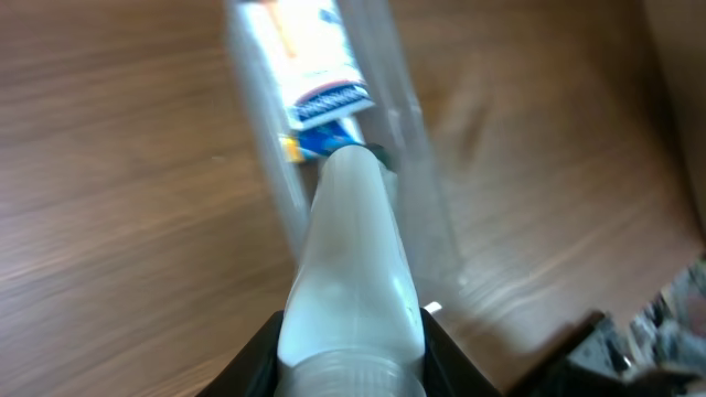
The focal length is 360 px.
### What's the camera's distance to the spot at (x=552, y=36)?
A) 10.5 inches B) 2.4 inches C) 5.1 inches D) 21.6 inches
D

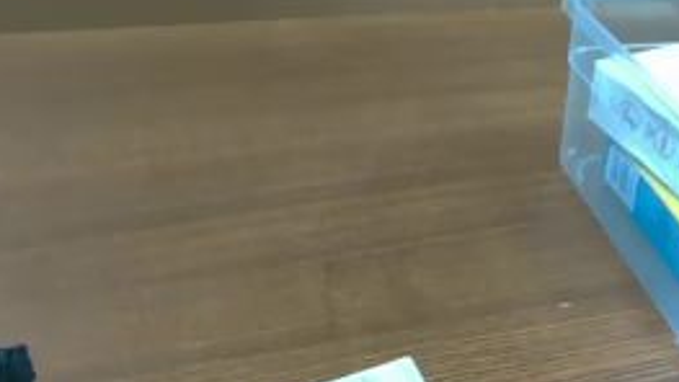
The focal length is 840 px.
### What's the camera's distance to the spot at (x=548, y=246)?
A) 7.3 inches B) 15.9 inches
B

